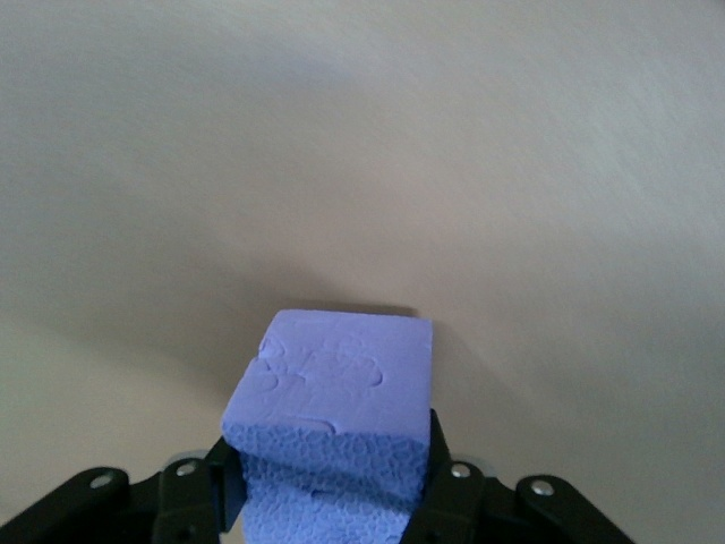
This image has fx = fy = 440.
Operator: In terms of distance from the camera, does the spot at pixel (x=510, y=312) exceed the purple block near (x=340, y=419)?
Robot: yes
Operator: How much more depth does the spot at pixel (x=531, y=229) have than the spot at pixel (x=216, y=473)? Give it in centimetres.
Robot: around 3.6 cm
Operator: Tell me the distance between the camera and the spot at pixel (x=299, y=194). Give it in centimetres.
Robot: around 16.1 cm
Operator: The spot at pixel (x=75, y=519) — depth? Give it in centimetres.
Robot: around 9.3 cm
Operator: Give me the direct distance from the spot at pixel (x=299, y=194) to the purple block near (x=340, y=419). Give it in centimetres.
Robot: around 8.3 cm
